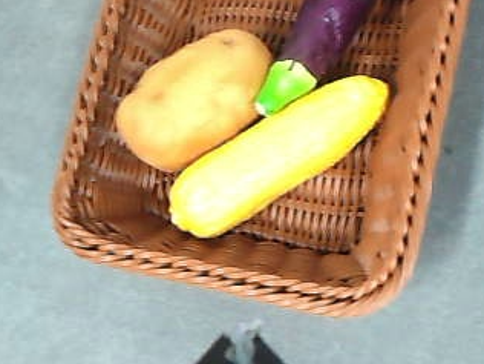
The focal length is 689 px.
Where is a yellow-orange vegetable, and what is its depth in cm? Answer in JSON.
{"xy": [277, 154], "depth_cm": 35.7}
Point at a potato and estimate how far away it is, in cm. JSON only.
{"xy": [193, 97], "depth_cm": 35.2}
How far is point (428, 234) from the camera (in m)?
0.385
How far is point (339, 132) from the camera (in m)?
0.361
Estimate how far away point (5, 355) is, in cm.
42.2
